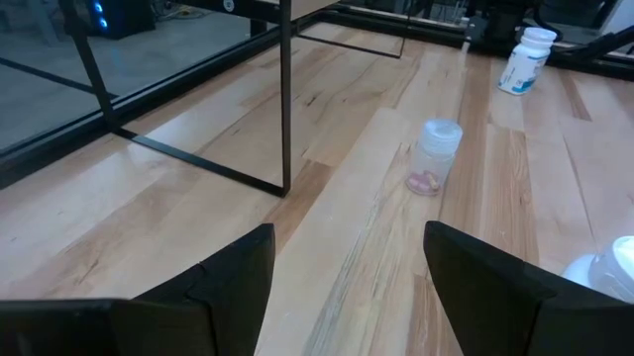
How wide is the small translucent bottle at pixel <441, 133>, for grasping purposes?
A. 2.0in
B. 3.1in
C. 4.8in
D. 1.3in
D
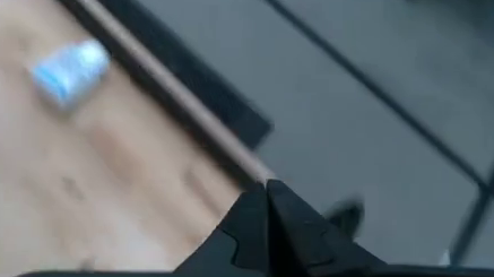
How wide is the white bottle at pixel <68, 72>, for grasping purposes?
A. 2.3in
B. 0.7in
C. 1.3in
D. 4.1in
A
